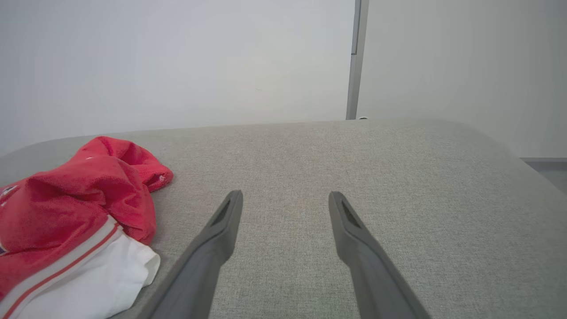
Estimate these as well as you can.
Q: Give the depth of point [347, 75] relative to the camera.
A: Seen from the camera, point [347, 75] lies at a depth of 0.599 meters.
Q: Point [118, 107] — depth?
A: The photo places point [118, 107] at a depth of 0.650 meters.
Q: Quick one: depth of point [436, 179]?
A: The estimated depth of point [436, 179] from the camera is 0.273 meters.
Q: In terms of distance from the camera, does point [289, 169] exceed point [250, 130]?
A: No.
